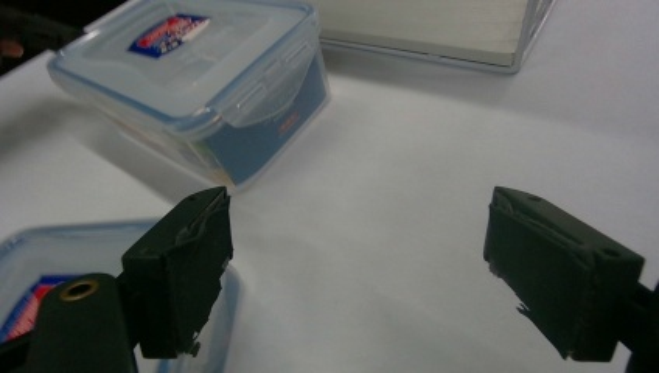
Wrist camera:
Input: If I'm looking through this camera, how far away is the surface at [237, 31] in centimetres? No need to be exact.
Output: ~21 cm
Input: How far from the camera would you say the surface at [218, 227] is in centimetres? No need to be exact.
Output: ~8 cm
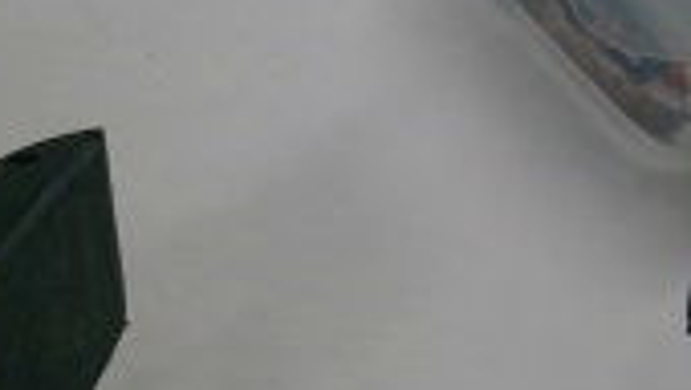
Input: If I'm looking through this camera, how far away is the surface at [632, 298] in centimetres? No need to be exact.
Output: ~19 cm
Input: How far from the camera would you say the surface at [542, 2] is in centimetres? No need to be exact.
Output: ~21 cm
